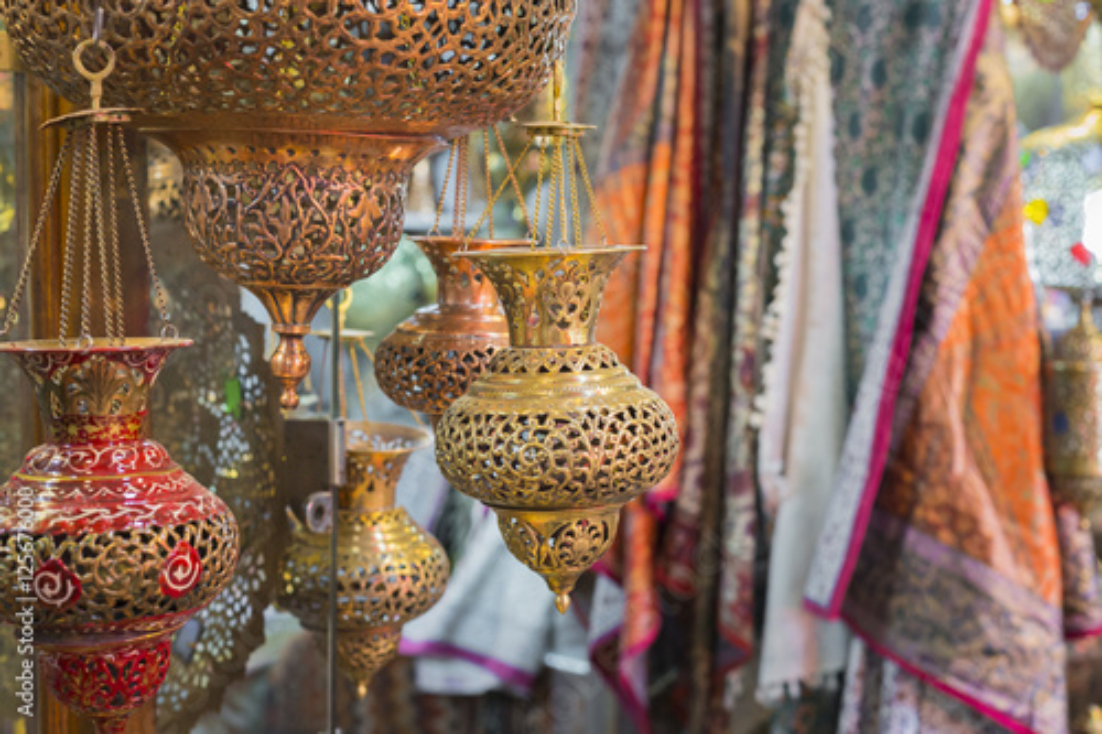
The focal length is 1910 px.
- the patterned textile seen at (970, 477)/the hanging chain seen at (71, 239) farther from lens: The patterned textile
- depth reading for the hanging brass lamp seen at (556, 393): 1.57 m
- dist the thin suspension chain seen at (115, 241) to the surface at (1, 274): 0.18 m
- distance from camera to the thin suspension chain seen at (115, 241): 1.58 m
